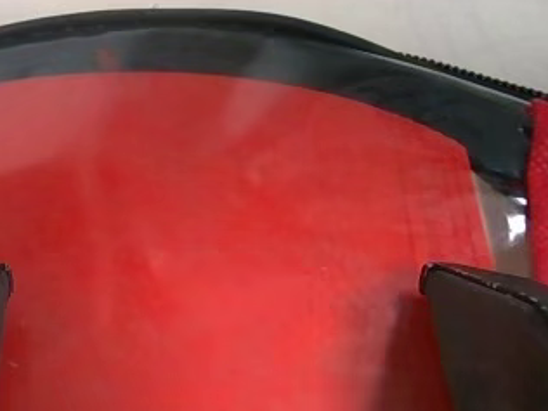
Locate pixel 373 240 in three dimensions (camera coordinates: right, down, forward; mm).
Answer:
(16, 6, 119)

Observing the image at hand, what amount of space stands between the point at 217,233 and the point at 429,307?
0.036 metres

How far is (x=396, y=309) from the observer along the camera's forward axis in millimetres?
111

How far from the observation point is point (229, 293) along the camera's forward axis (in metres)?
0.113

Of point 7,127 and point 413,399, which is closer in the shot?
point 413,399

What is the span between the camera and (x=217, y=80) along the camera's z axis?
136 mm

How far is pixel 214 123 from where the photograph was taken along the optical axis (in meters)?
0.131

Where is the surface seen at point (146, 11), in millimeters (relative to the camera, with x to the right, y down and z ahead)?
(-27, -42, 146)

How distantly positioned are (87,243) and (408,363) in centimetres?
5.6

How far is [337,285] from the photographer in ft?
0.374

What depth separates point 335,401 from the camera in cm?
10.1

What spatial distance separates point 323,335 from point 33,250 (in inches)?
2.04

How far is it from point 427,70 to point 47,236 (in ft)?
0.256

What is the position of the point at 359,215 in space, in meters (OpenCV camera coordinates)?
(0.014, 0.002, 0.121)

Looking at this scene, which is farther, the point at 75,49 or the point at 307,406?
the point at 75,49

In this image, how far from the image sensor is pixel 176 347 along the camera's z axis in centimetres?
10.7

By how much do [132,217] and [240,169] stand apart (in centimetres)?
2.1

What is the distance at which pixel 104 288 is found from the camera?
0.370 feet

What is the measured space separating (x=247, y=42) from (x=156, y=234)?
0.046m

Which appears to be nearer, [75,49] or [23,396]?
[23,396]

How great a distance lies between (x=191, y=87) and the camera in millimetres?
135
